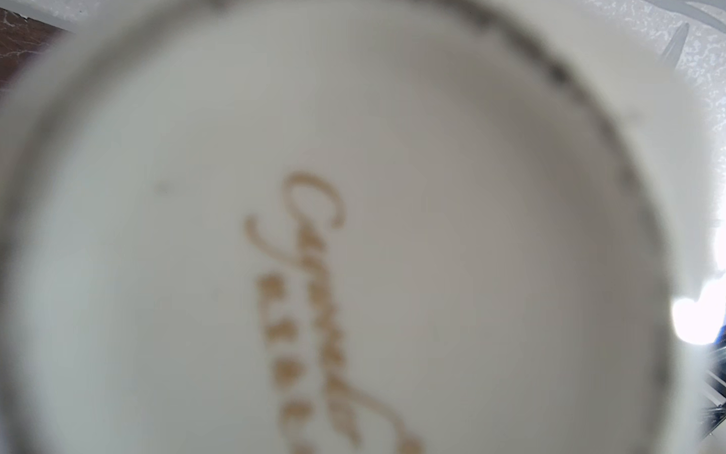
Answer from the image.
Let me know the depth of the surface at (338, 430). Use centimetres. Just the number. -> 7.0
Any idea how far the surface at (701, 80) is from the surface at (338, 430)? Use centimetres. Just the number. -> 87.5
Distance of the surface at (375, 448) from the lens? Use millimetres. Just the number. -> 74
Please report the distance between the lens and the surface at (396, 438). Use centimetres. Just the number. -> 7.3
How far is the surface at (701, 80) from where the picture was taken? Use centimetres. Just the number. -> 59.2
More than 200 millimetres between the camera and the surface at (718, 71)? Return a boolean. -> True
